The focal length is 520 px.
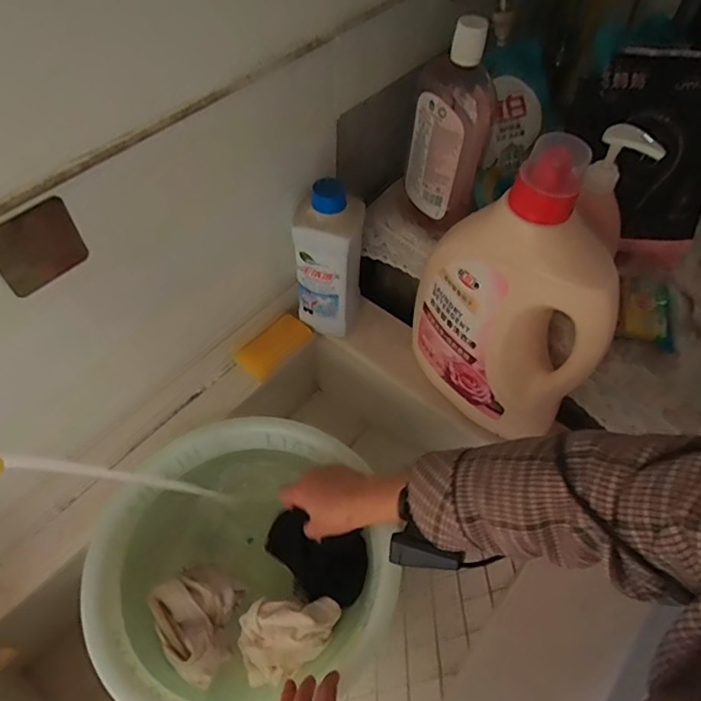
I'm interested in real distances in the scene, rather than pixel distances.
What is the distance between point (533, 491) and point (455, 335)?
9.45 inches

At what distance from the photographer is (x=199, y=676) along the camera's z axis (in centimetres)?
54.6

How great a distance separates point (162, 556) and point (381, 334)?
15.81 inches

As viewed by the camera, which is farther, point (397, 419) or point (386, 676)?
point (397, 419)

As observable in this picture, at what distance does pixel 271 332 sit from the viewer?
711 millimetres

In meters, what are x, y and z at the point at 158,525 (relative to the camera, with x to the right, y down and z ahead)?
(-0.242, 0.221, 0.654)

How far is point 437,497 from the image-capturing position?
450 mm

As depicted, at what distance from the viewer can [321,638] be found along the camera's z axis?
571 millimetres

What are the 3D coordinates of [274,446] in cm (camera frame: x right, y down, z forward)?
(-9.5, 12.1, 65.7)

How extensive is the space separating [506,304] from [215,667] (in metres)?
0.494

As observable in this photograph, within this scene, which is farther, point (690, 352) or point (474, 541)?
point (690, 352)

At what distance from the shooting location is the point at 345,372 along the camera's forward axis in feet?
2.500

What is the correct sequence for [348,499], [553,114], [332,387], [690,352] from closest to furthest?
1. [348,499]
2. [690,352]
3. [553,114]
4. [332,387]

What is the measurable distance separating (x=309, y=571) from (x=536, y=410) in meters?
0.316

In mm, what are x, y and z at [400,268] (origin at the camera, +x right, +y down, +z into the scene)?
(69, -112, 722)

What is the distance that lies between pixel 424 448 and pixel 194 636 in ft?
1.257

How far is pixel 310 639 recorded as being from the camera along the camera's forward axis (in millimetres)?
564

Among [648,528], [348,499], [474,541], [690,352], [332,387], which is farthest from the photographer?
[332,387]

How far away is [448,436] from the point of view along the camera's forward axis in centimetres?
69.6

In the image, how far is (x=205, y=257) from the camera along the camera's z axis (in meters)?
0.665

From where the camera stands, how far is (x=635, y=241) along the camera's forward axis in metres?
0.616

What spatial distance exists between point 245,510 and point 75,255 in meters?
0.393

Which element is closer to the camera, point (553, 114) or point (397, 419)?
point (553, 114)
